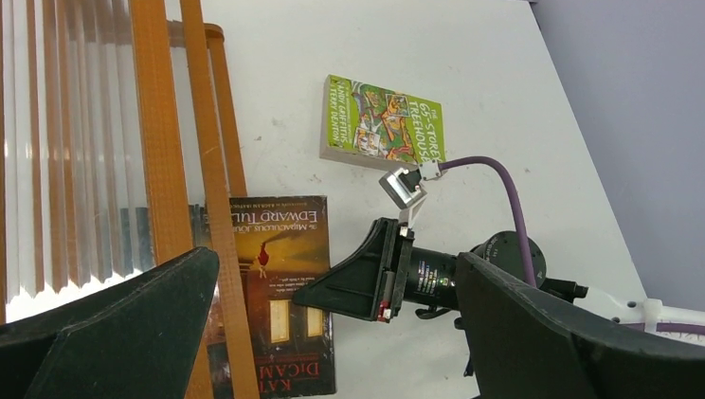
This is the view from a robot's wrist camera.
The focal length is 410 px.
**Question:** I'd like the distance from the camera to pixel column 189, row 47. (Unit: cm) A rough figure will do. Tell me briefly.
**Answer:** The z-distance from the camera to pixel column 189, row 47 is 40 centimeters.

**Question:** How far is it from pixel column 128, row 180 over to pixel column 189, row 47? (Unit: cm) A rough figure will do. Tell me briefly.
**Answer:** Pixel column 189, row 47 lies at a distance from pixel column 128, row 180 of about 22 centimeters.

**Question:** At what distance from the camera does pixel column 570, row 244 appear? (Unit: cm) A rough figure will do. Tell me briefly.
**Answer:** Pixel column 570, row 244 sits 73 centimeters from the camera.

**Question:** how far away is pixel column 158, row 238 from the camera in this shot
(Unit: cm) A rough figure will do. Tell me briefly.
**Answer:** Pixel column 158, row 238 is at a depth of 21 centimeters.

